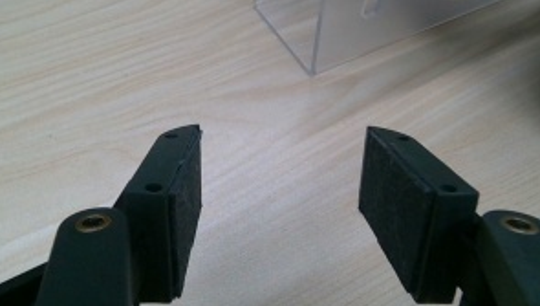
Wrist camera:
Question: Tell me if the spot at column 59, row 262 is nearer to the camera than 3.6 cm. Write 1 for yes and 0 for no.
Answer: 0

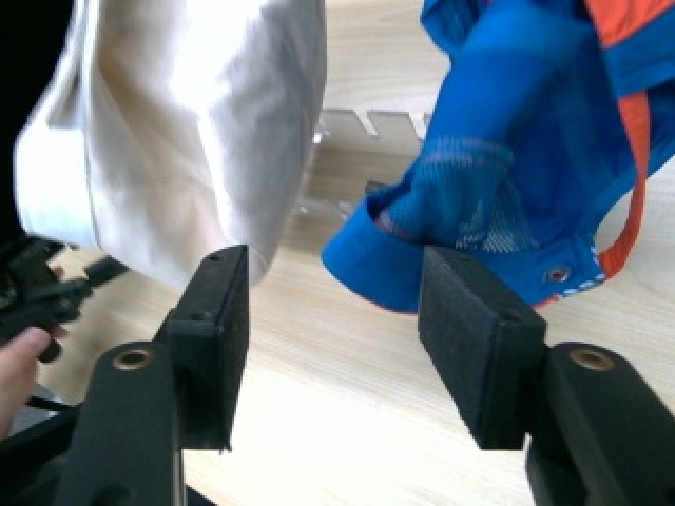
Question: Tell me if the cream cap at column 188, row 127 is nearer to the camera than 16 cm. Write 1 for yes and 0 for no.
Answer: 0

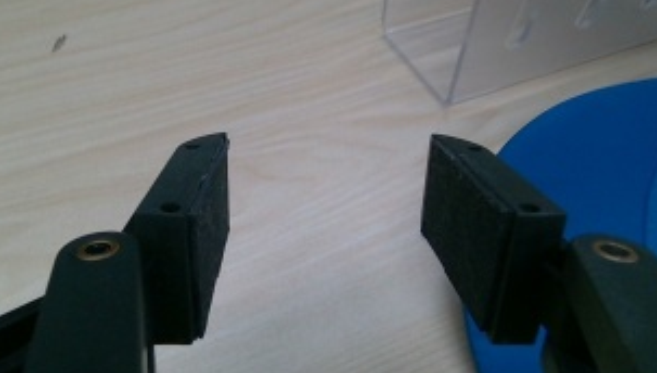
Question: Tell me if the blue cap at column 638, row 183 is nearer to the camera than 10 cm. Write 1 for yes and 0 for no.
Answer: 0

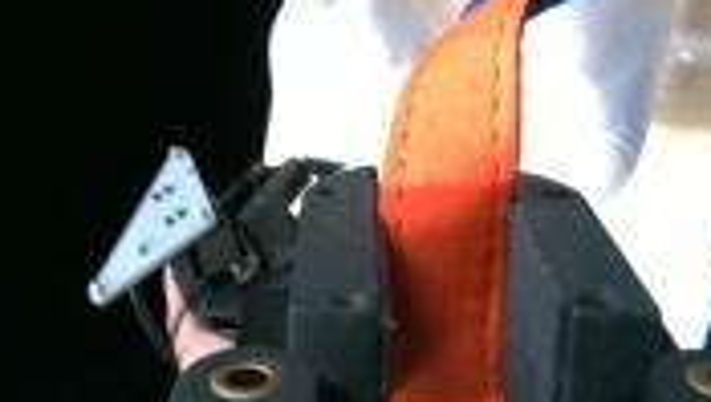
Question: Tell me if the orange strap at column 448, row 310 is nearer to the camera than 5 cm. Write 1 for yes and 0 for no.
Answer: 0

